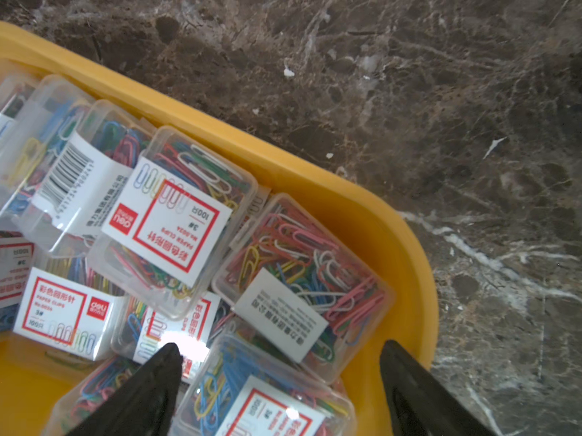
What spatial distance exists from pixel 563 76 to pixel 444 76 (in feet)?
0.240

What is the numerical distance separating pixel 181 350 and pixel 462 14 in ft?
0.815

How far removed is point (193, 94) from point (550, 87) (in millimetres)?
227

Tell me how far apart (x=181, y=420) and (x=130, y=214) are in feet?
0.270

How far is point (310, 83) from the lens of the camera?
159 mm

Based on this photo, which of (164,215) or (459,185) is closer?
(164,215)

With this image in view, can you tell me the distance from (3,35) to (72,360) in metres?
0.152

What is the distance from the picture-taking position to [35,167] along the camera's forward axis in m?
0.106

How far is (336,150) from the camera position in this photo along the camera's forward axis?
0.521 ft

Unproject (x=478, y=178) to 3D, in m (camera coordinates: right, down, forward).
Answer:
(0.118, -0.024, 0.159)

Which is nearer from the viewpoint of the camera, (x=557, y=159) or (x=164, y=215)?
(x=164, y=215)

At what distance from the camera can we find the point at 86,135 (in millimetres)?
104

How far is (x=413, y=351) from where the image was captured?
10.3cm

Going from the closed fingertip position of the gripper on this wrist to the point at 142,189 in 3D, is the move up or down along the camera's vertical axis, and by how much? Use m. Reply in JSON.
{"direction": "up", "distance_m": 0.062}

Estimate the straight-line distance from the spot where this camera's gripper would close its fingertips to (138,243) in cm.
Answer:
7.4

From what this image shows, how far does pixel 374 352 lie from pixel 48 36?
0.894 ft

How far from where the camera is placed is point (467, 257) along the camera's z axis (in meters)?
0.159

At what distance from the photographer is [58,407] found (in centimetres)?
11.0

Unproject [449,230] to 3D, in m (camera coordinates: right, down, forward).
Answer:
(0.100, 0.007, 0.159)

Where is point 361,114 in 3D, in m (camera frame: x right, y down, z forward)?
(0.045, -0.062, 0.159)

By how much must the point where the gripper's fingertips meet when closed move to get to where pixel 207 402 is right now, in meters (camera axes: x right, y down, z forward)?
(-0.030, 0.019, 0.002)

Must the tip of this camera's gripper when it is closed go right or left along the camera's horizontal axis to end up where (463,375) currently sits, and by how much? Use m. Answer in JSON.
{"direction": "right", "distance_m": 0.111}

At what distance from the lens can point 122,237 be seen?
102mm

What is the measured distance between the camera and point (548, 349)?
0.158 metres

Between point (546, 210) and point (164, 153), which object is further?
point (546, 210)
